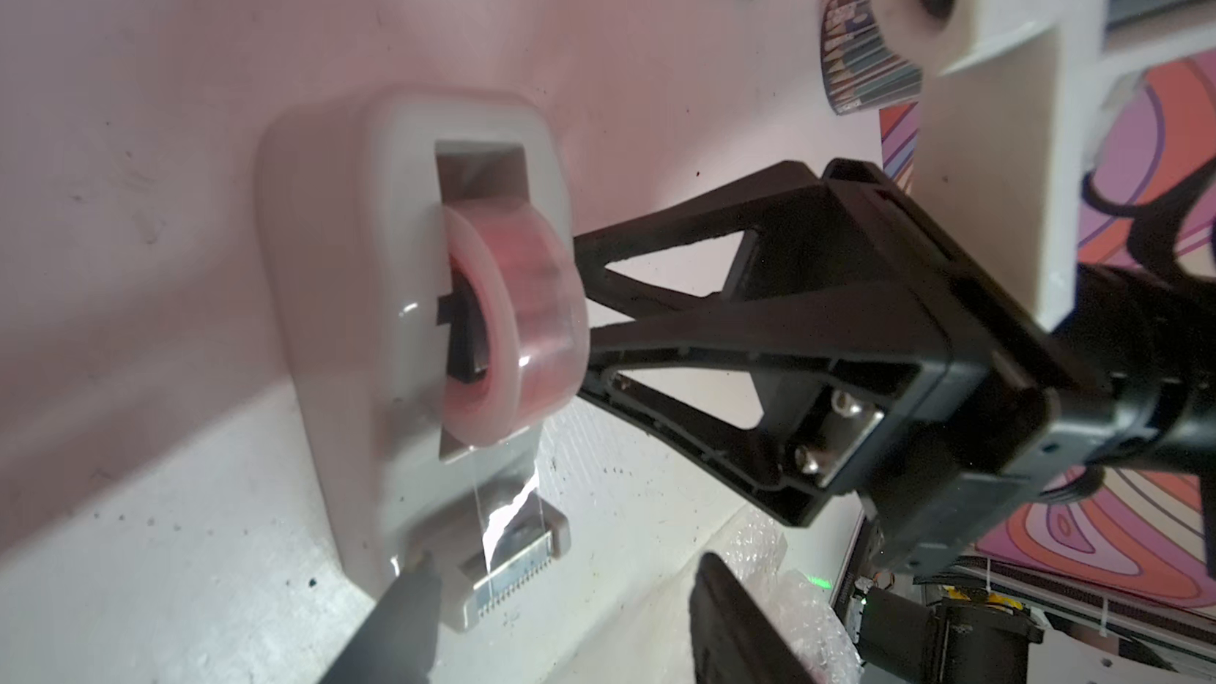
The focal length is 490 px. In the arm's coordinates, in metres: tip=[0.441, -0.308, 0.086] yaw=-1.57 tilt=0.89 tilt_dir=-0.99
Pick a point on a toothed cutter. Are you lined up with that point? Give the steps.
Toothed cutter: at (510, 580)
Going straight down, the gripper lands at: (455, 520)
Offset right in the picture: about 0.010 m
Offset up in the picture: about -0.015 m
Picture right, in the arm's axes = (cos(yaw), sin(yaw)) = (cos(-1.57), sin(-1.57)) = (0.001, -1.000)
Picture up, in the arm's axes = (-sin(yaw), cos(yaw)) = (1.000, 0.001)
Move = offset right * picture right + offset up * picture up = 0.010 * (0.001, -1.000) + (-0.015) * (1.000, 0.001) = (-0.015, -0.010) m
Target = tip + move = (0.441, -0.308) + (-0.015, -0.010) = (0.426, -0.318) m
Distance to move = sqrt((-0.015)^2 + (-0.010)^2) = 0.018 m
Lined up (within 0.02 m)? 0.018 < 0.02, so yes
